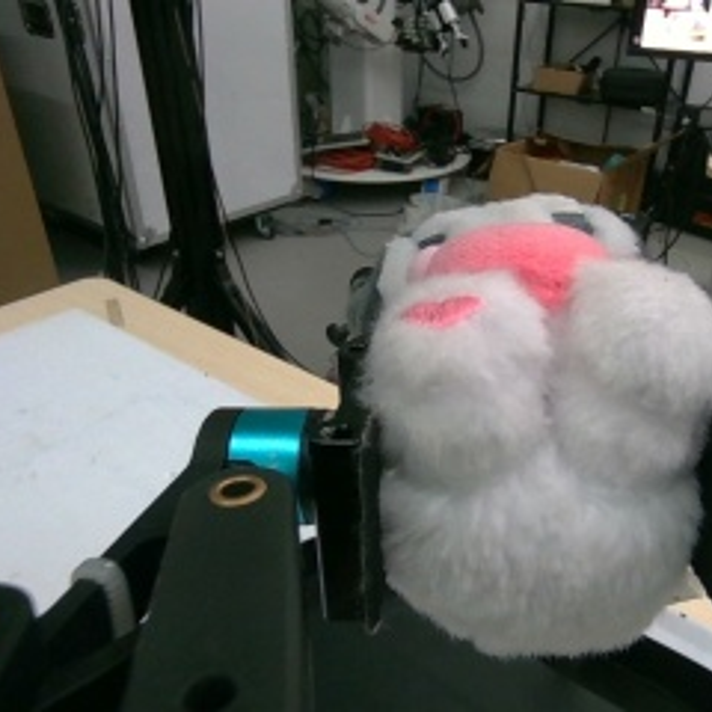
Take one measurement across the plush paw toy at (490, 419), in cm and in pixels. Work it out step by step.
True size ≈ 4.6 cm
Endpoints: (360, 397), (702, 455)
Size in the image = √((702 - 360)² + (455 - 397)²) = 347 px
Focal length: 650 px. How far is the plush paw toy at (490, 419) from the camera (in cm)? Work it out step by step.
Distance from the camera = focal length × true size / size in the image = 650 × 4.6 / 347 = 8.6 cm
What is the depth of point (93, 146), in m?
1.202
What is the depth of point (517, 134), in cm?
327.0
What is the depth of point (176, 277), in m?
1.460
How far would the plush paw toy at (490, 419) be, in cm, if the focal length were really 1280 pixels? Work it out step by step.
Distance from the camera = focal length × true size / size in the image = 1280 × 4.6 / 347 = 17.0 cm
